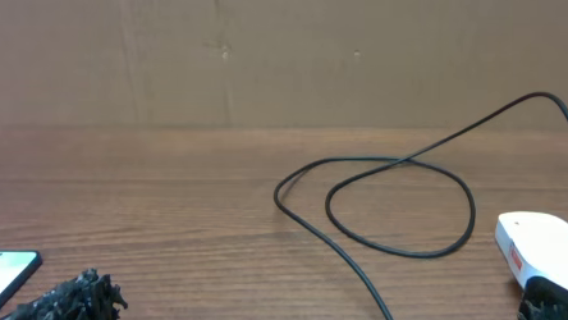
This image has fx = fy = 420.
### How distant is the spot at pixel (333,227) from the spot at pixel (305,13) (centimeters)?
About 31.1 centimeters apart.

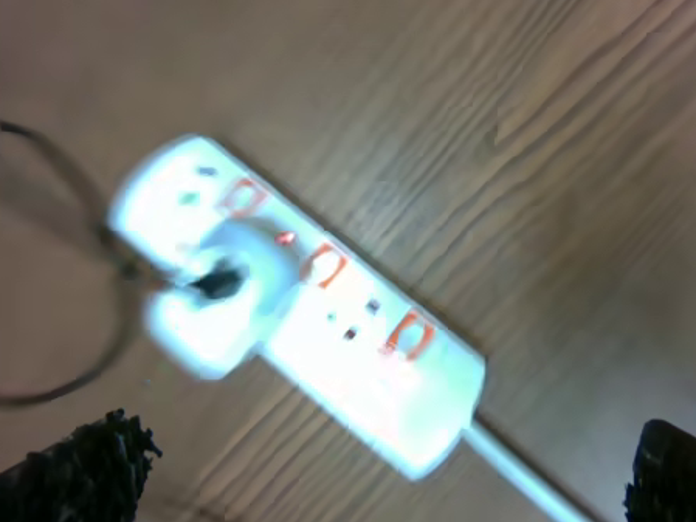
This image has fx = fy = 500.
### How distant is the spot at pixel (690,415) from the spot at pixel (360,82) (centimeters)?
About 24.2 centimeters apart.

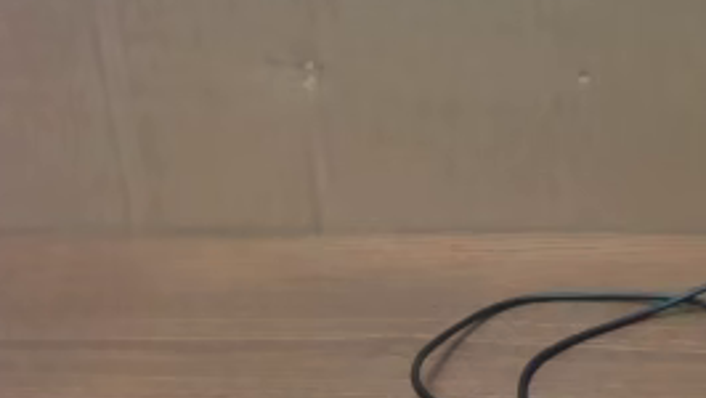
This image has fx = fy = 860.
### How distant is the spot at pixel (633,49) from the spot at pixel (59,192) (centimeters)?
About 44.1 centimeters apart.

